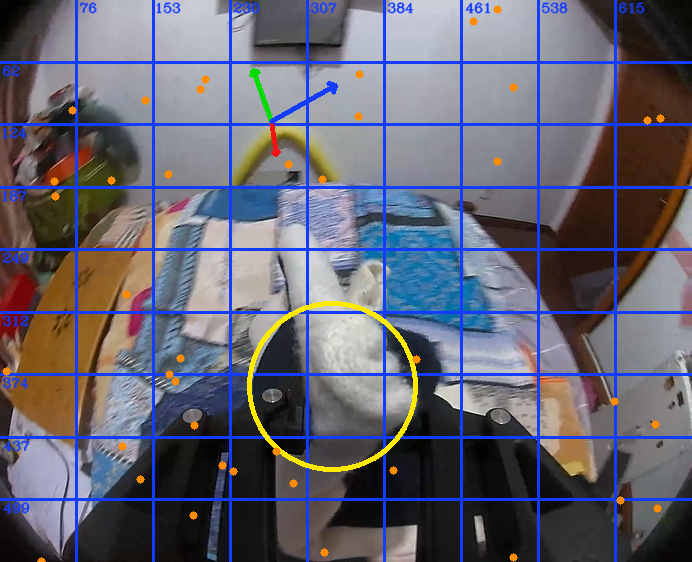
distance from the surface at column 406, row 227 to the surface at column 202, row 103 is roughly 116 centimeters
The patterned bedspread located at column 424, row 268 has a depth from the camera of 52 centimeters.
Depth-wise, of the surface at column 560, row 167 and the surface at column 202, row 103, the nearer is the surface at column 202, row 103.
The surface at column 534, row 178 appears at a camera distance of 145 centimeters.
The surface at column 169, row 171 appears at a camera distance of 114 centimeters.
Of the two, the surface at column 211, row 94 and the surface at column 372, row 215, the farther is the surface at column 211, row 94.
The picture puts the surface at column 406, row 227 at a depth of 57 centimeters.
